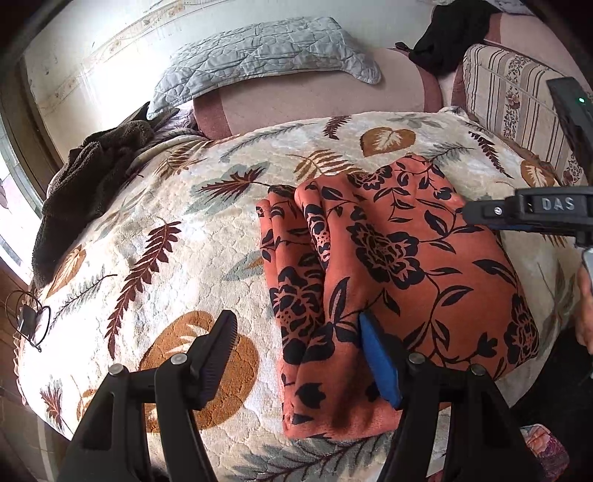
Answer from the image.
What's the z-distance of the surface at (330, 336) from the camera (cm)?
11.1cm
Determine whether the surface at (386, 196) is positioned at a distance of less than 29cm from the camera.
yes
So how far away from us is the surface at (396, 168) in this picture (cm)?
25.3cm
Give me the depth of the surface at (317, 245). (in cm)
17.6cm
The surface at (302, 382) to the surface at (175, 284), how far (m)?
0.211m
